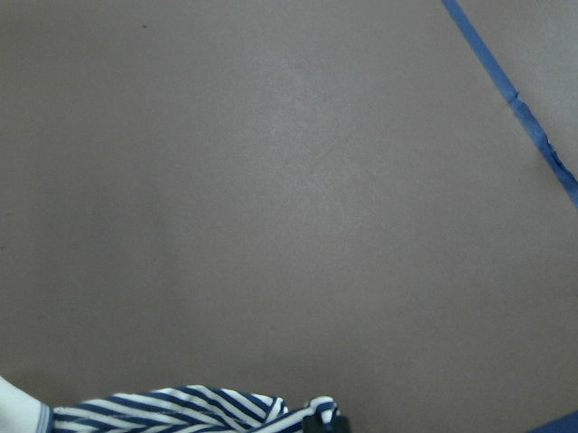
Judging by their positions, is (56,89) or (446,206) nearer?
(446,206)

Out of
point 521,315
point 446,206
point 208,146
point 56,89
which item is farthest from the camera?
point 56,89

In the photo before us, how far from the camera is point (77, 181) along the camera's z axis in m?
0.259

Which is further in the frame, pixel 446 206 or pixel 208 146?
pixel 208 146

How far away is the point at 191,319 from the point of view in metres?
0.226

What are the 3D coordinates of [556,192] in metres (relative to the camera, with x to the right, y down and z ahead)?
(0.158, -0.013, 0.248)

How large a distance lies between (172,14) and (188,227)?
17.1cm

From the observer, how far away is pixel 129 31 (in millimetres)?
305

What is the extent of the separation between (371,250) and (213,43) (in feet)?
0.607

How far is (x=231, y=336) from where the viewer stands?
22.2 centimetres

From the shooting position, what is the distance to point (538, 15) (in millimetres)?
300

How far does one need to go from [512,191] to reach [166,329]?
214mm

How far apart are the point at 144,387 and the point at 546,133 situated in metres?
0.279

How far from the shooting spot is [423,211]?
0.806ft

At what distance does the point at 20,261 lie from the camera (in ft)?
0.790

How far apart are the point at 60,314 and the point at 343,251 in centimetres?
16.0

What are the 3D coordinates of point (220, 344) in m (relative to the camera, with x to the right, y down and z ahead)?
(-0.037, 0.068, 0.220)

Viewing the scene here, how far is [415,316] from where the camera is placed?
0.223 meters

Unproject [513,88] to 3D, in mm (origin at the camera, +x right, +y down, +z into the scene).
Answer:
(148, -84, 277)

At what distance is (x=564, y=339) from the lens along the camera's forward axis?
0.216 metres

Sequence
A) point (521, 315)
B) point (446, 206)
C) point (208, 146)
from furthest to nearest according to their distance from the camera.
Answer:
point (208, 146)
point (446, 206)
point (521, 315)

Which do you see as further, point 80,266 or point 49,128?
point 49,128

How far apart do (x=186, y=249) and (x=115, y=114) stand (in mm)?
110
